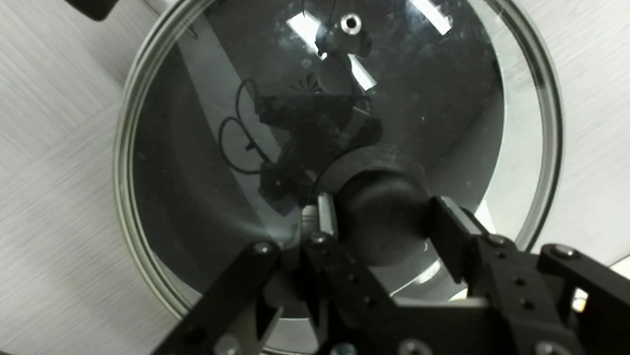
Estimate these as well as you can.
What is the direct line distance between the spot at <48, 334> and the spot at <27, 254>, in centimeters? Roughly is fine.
about 9 cm
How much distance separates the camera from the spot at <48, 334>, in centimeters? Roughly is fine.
about 34 cm
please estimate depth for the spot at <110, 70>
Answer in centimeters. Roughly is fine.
about 27 cm
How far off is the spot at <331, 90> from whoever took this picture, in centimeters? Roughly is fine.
about 19 cm
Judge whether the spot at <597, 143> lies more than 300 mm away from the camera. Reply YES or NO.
YES
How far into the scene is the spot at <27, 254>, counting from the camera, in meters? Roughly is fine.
about 0.31 m
